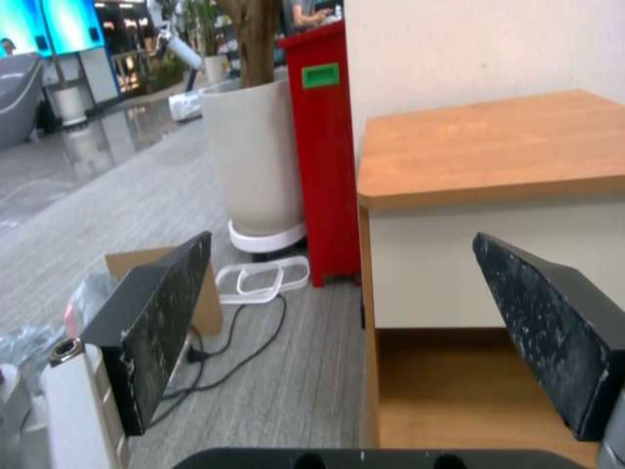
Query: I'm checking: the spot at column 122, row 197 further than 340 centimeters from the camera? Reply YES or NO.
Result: NO
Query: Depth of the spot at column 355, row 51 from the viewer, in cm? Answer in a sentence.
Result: In camera coordinates, the spot at column 355, row 51 has a depth of 64.5 centimeters.
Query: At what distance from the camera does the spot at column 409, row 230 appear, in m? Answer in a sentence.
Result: In this image, the depth of the spot at column 409, row 230 is roughly 0.395 meters.
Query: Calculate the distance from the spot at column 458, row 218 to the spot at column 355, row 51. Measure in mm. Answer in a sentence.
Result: The direct distance between the spot at column 458, row 218 and the spot at column 355, row 51 works out to 386 millimeters.
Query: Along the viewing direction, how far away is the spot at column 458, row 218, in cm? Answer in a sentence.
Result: The camera sees the spot at column 458, row 218 at a depth of 37.8 centimeters.
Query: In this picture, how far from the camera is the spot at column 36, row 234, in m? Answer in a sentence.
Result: From where the picture was taken, the spot at column 36, row 234 is about 1.785 meters away.
